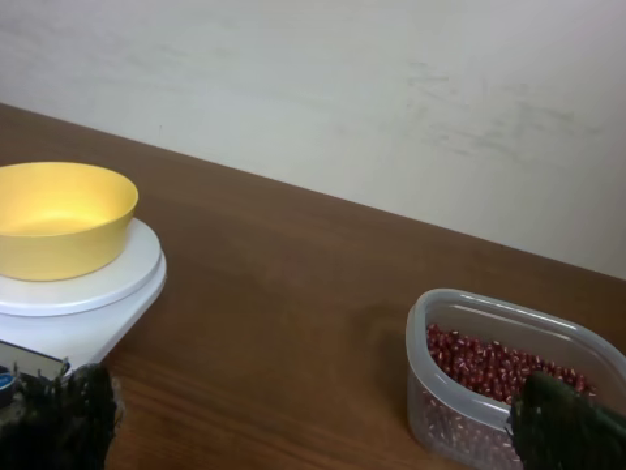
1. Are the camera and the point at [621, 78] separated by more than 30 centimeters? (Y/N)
Y
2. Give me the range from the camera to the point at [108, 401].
9.4 centimeters
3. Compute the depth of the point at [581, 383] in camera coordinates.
31.1 centimeters
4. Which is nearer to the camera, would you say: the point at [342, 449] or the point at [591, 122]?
The point at [342, 449]
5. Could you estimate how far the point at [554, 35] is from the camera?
49.4 centimeters
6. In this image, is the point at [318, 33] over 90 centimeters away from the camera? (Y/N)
N
